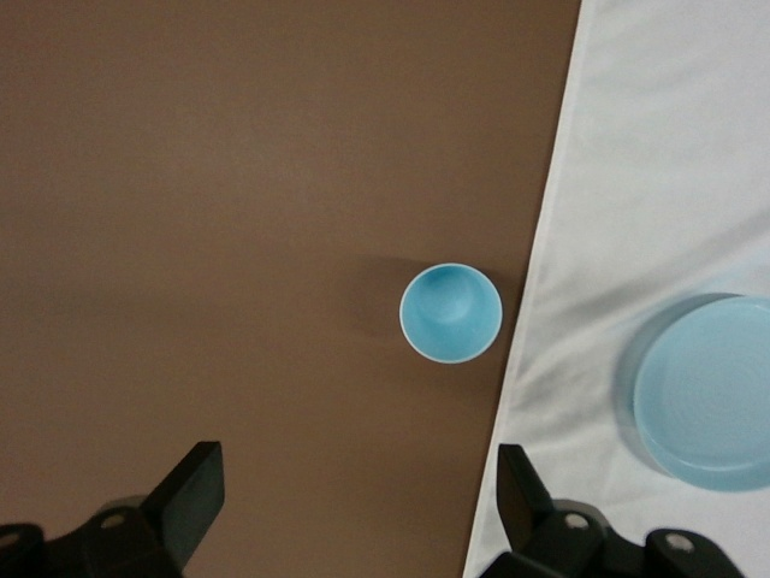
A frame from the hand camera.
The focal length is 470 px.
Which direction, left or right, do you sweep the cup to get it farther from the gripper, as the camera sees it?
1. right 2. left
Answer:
1
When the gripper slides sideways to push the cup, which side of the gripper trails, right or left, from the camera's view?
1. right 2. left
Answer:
2
